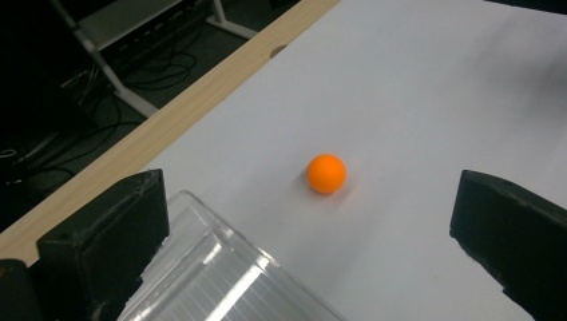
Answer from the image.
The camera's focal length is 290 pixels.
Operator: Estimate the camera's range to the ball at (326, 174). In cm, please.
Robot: About 28.8 centimeters.
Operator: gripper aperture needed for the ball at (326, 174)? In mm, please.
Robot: About 42 millimeters.
